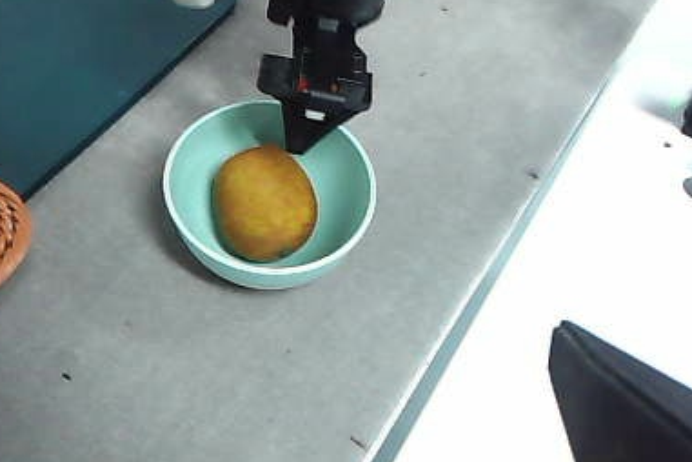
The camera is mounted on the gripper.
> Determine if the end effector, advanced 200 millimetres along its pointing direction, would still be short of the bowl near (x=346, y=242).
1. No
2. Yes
2
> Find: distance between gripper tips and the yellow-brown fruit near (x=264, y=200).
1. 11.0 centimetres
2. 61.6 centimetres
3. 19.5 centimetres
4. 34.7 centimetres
4
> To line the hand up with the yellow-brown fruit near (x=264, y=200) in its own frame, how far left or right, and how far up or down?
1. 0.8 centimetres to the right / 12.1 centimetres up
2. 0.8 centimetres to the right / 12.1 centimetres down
2
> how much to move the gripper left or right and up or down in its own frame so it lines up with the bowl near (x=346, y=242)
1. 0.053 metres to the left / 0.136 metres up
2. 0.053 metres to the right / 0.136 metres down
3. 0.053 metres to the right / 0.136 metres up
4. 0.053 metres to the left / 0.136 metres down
2
